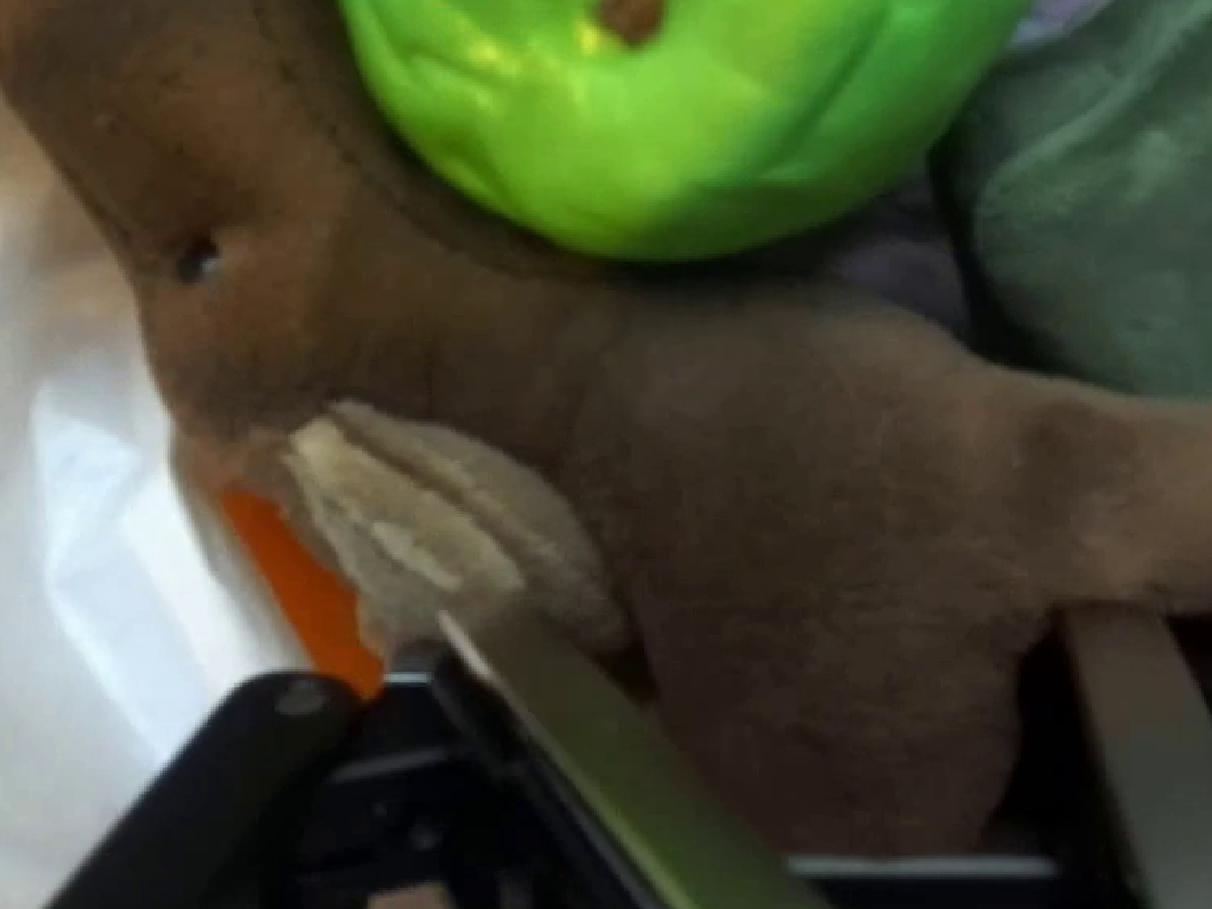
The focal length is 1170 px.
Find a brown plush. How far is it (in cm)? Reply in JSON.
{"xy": [854, 500], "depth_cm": 11.3}
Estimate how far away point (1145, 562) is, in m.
0.11
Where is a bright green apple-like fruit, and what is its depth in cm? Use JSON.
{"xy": [682, 36], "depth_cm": 11.0}
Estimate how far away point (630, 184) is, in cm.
11.6
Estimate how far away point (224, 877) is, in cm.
9.3
